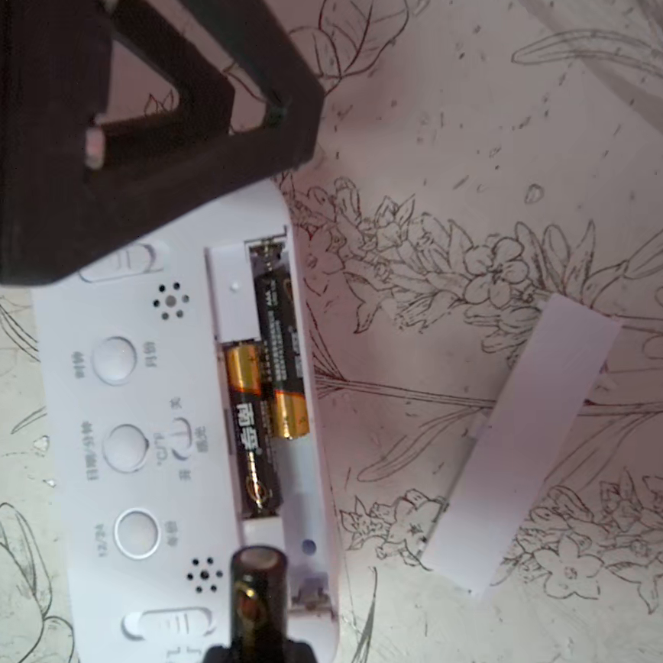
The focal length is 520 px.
**Tell me: the alarm at (x=170, y=377) or the white compartment cover at (x=528, y=441), which is nearer the camera?**
The alarm

**Quick one: is the white compartment cover at (x=528, y=441) under 1.8 inches wide? Answer yes or no.**
Yes

**From the image, estimate how long the white compartment cover at (x=528, y=441) really is. I need it in inches.**
3.8 inches

